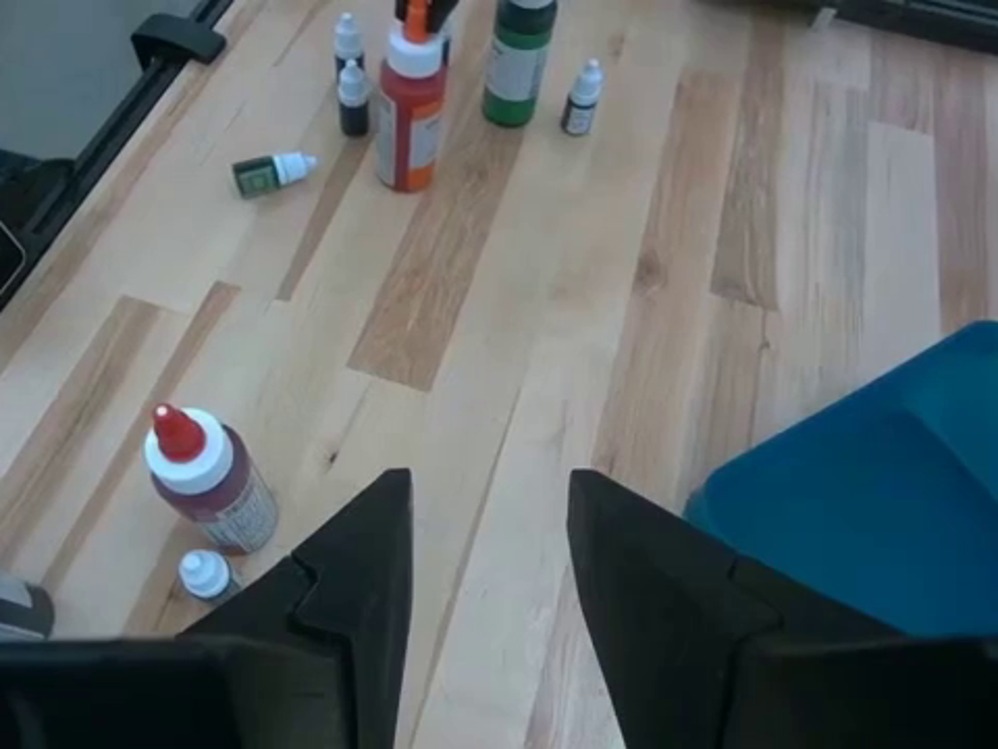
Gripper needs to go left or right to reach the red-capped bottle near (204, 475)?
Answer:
left
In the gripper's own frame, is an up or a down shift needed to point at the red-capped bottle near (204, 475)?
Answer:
down
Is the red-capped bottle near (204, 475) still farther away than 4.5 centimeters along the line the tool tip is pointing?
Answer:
yes
